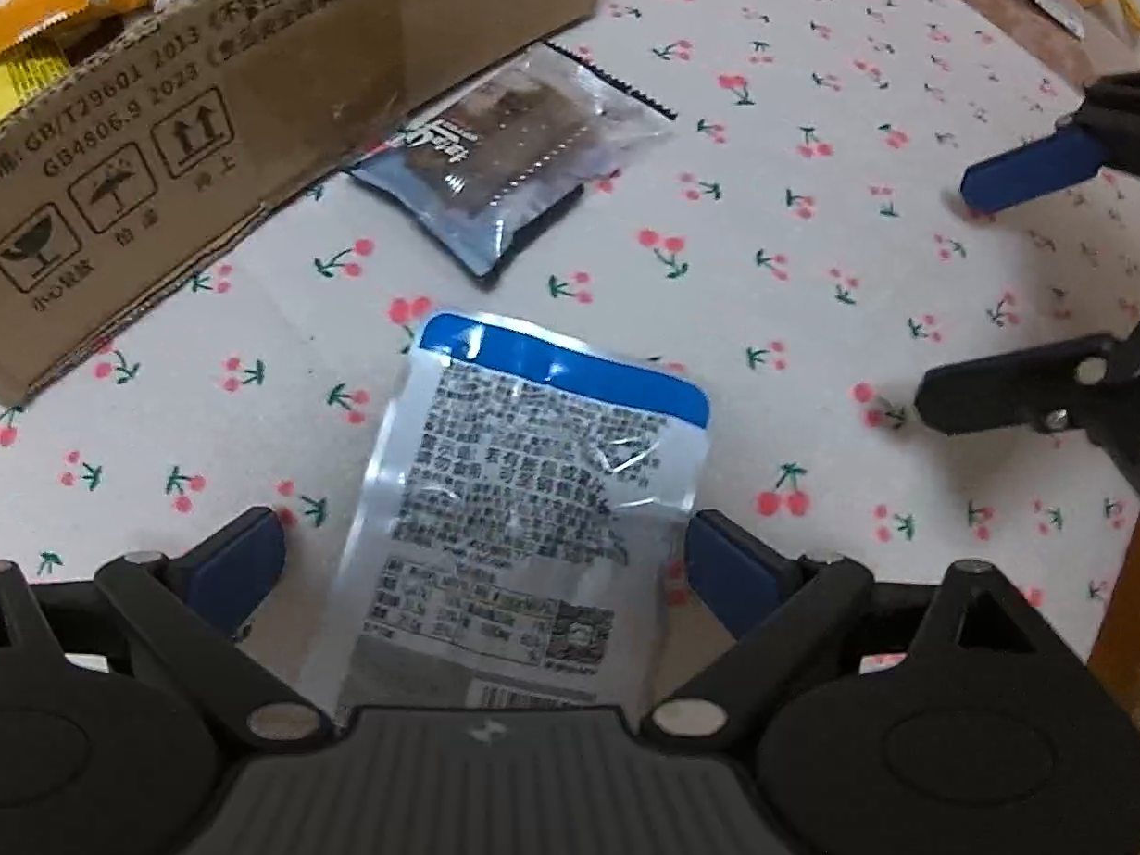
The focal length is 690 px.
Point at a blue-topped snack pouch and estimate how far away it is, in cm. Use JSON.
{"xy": [528, 495], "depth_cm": 15.5}
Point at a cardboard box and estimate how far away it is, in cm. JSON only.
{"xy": [147, 160], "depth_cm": 14.7}
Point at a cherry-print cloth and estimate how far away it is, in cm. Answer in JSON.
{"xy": [790, 252], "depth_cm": 19.5}
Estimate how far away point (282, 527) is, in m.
0.15
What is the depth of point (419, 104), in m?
0.21
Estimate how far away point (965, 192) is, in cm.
19.5
